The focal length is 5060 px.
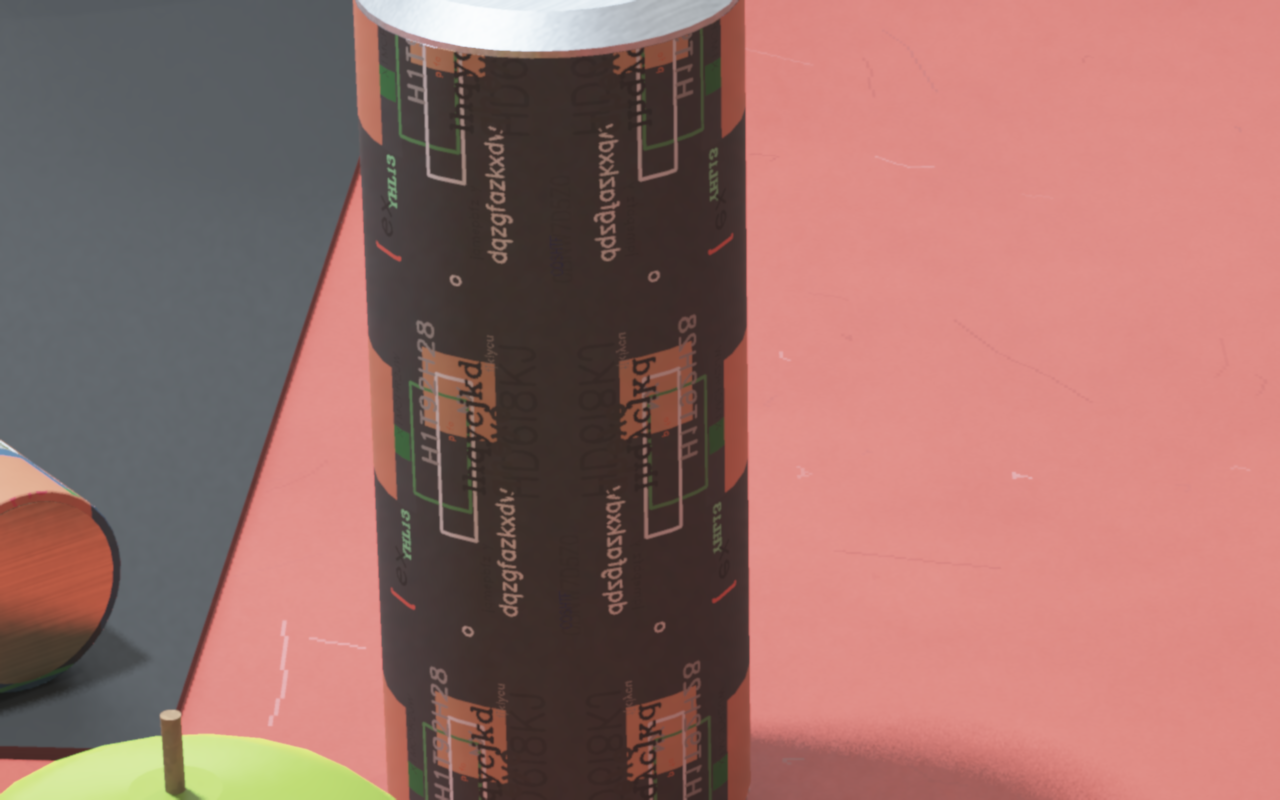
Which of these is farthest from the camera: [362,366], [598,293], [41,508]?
[362,366]

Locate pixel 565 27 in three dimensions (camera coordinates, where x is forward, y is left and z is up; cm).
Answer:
(66.3, 1.0, 4.9)

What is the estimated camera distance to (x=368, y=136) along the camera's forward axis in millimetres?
686

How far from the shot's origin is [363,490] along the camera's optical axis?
83.7 cm

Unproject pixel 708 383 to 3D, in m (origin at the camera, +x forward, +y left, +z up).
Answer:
(0.695, -0.009, 0.002)

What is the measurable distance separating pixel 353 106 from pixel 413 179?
0.996 ft

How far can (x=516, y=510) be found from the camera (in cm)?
69.2

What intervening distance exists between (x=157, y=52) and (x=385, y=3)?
338mm

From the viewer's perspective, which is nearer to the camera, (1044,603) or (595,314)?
(595,314)

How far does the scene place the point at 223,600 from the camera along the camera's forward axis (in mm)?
803

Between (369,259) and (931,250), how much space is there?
0.242m

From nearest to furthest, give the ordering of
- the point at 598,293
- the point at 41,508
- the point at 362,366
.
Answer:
the point at 598,293 < the point at 41,508 < the point at 362,366

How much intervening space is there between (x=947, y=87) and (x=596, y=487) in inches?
12.39

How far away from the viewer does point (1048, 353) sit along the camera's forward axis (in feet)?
2.887

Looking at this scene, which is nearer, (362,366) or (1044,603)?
(1044,603)

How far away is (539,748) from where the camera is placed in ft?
2.324

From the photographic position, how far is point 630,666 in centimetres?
70.4

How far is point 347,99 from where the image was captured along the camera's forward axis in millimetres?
983

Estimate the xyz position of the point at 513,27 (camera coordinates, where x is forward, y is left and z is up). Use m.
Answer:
(0.664, 0.017, 0.049)

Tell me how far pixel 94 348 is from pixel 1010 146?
0.188 m

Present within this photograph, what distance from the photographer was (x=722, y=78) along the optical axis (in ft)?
2.227

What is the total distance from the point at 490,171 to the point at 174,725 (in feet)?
0.345
